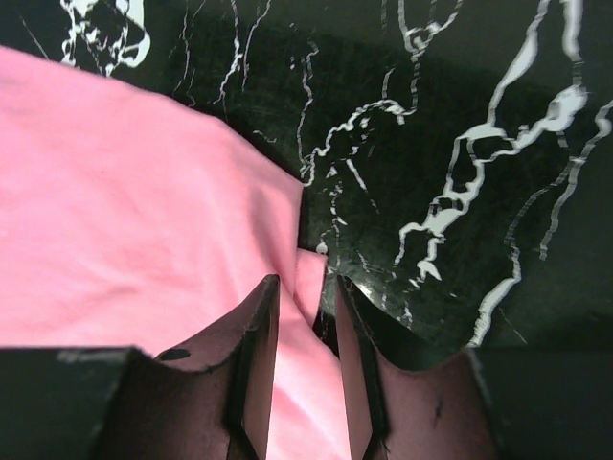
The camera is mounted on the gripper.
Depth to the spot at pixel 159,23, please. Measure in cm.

19.5 centimetres.

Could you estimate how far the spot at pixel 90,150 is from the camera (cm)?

21.9 centimetres.

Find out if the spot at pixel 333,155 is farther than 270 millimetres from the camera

No.

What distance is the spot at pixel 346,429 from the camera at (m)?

0.223 metres.

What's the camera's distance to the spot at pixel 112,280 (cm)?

23.6 centimetres.

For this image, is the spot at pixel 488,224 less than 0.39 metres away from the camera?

Yes.

